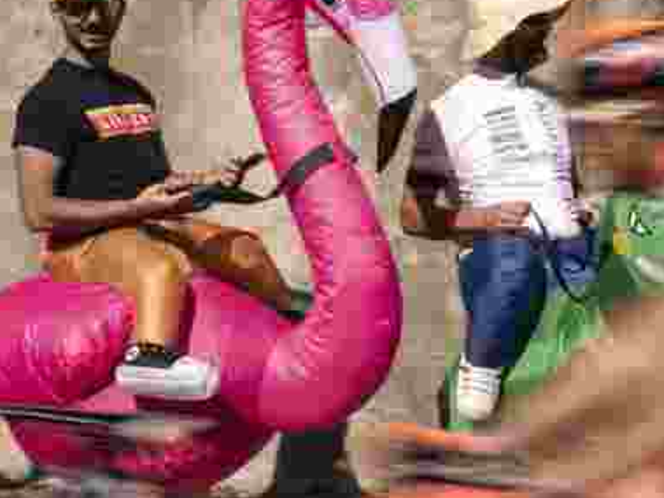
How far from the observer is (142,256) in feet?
20.9

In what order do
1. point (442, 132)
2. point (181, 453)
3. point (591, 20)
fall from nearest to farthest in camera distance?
1. point (181, 453)
2. point (442, 132)
3. point (591, 20)

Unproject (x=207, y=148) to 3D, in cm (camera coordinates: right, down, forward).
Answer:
(-50, -40, 892)

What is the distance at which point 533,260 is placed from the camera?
701 centimetres

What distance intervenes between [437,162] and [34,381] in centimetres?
170

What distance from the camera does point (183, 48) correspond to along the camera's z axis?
889 cm

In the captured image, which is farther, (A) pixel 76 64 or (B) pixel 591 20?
(B) pixel 591 20

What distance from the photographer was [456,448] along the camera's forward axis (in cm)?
303

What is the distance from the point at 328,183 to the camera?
6.39 metres

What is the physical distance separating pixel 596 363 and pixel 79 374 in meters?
3.08

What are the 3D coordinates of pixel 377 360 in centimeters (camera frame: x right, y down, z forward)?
(13, 32, 634)

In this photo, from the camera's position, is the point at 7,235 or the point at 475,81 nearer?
the point at 475,81

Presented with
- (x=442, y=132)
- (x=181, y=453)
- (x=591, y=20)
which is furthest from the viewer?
(x=591, y=20)

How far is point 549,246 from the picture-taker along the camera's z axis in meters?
7.10

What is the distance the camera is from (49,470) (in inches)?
177

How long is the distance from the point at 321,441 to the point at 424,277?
0.77 meters

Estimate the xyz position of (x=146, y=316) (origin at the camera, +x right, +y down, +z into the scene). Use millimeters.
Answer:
(-520, 189, 6266)

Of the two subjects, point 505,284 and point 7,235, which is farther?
point 7,235

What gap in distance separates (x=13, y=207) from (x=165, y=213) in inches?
109

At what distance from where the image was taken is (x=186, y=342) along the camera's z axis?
634cm

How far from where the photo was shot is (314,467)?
8828 mm

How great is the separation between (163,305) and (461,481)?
338 centimetres

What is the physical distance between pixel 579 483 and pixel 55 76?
159 inches
